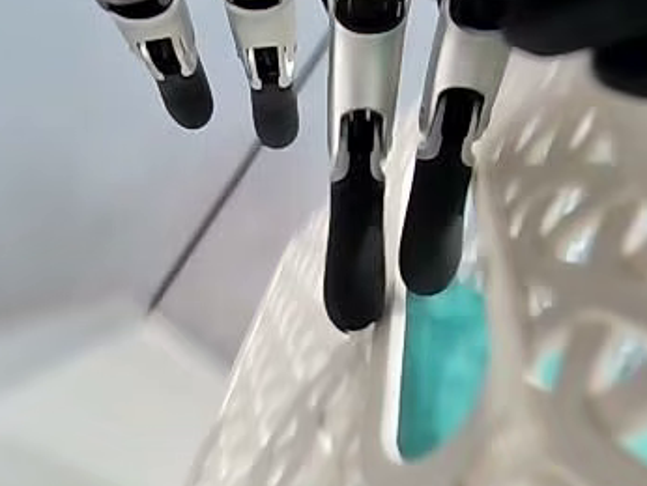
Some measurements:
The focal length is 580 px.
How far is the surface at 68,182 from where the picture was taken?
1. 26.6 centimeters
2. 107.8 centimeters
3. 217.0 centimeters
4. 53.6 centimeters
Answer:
4
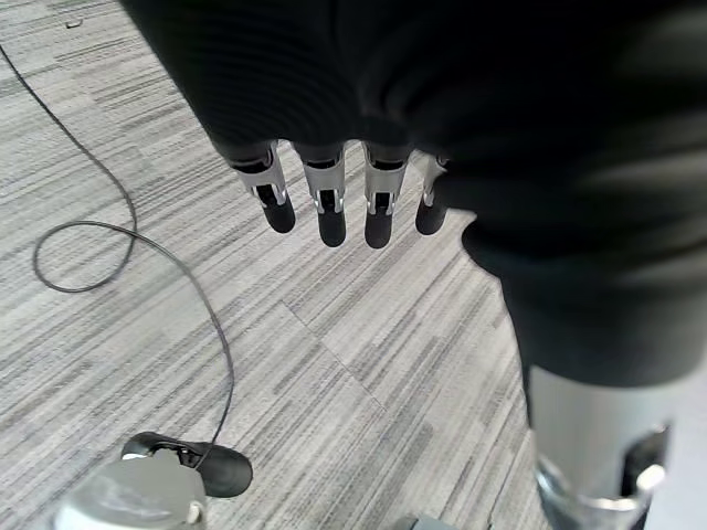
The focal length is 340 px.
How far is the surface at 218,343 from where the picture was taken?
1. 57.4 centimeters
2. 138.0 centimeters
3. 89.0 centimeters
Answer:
1
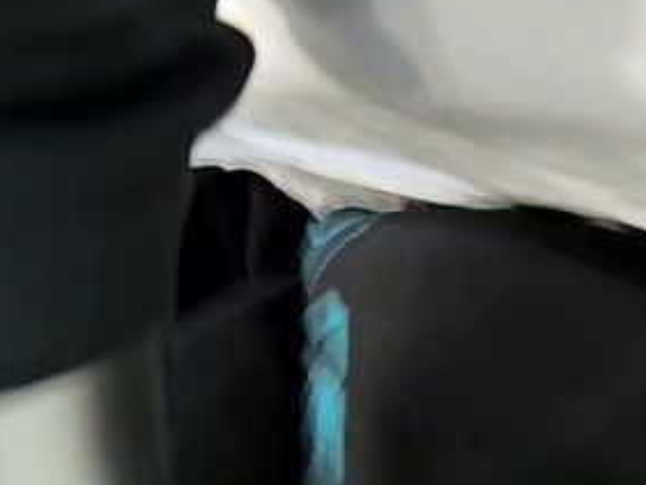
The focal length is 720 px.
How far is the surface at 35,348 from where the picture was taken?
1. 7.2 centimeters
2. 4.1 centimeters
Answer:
1
